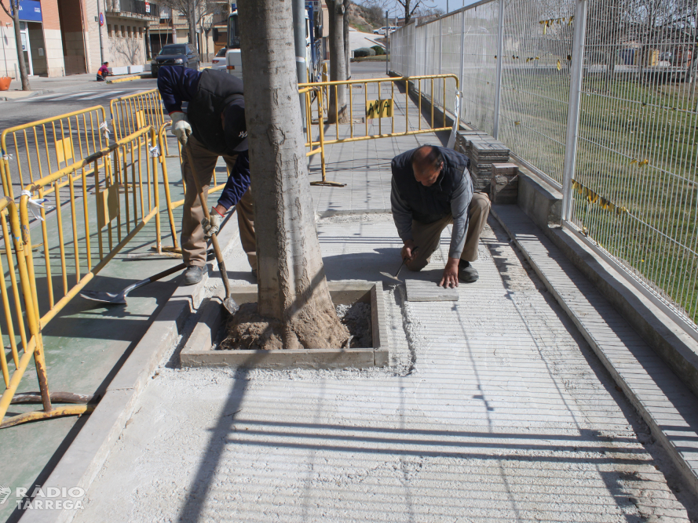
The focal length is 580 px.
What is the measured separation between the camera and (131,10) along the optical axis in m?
56.6

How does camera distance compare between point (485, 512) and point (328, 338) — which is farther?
point (328, 338)

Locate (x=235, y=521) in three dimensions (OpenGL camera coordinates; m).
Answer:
(-0.47, -1.08, -2.39)

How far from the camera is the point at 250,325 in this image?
12.4 feet

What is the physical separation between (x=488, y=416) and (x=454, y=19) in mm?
10491

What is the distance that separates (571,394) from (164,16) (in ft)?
244

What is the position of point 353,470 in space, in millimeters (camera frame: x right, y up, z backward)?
(22, -965, -2666)

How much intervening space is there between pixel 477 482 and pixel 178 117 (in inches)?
135

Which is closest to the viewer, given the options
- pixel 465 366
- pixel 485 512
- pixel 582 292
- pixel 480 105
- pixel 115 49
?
pixel 485 512

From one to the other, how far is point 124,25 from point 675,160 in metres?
61.9

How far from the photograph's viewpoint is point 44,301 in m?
4.53

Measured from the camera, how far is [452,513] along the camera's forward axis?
239 cm

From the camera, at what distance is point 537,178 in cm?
660

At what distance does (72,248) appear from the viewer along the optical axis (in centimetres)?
572

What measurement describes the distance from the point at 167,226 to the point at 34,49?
134 feet

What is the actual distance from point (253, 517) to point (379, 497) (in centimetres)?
54

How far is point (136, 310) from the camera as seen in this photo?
453cm

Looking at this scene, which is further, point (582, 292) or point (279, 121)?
point (582, 292)

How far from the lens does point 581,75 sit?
5131mm

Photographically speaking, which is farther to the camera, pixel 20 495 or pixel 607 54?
pixel 607 54

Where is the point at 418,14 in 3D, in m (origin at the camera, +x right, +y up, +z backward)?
(5.45, 19.47, -45.31)

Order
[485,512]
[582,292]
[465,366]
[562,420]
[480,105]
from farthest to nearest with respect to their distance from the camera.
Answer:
1. [480,105]
2. [582,292]
3. [465,366]
4. [562,420]
5. [485,512]

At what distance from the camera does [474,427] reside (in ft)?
9.60
